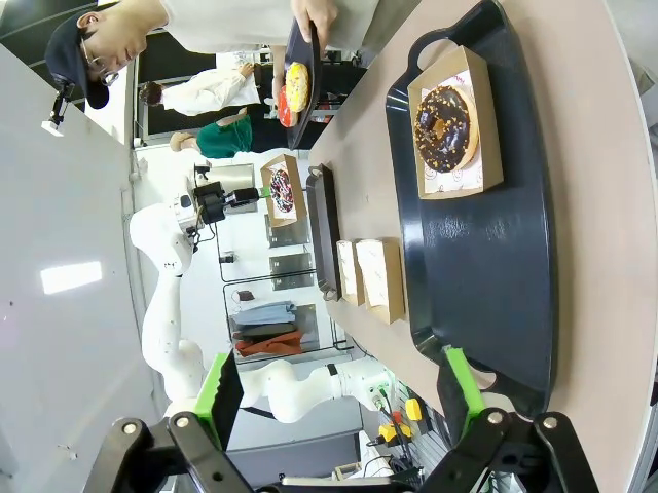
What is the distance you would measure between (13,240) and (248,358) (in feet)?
10.37

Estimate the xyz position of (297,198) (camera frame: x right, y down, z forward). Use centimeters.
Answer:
(-7.6, -11.6, 76.5)

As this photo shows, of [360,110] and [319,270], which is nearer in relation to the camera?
[360,110]

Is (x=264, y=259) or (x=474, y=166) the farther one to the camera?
(x=264, y=259)

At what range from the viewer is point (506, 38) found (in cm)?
28.2

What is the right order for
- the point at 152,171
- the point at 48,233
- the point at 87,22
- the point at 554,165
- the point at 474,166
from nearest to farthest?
1. the point at 554,165
2. the point at 474,166
3. the point at 87,22
4. the point at 48,233
5. the point at 152,171

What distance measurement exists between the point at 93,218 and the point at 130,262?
3.278 feet

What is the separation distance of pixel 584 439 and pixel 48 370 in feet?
9.18

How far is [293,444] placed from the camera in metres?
4.21

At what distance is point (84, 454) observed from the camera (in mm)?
2066

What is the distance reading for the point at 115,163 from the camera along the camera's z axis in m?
3.66

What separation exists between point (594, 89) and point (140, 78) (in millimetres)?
5137

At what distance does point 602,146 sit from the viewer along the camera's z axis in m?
0.21

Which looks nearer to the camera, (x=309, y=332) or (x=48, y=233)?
(x=48, y=233)

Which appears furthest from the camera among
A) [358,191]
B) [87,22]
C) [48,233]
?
[48,233]

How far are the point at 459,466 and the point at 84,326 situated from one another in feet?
10.95

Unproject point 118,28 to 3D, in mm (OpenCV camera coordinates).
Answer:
(-394, -415, 512)

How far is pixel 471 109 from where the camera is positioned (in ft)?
1.05

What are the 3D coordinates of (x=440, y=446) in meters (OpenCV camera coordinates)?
(0.268, 0.483, 0.832)

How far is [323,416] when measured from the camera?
4.40 meters

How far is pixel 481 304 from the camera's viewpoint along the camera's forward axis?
0.40 meters

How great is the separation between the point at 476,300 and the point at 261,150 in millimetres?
2913

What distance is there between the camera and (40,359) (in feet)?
6.06
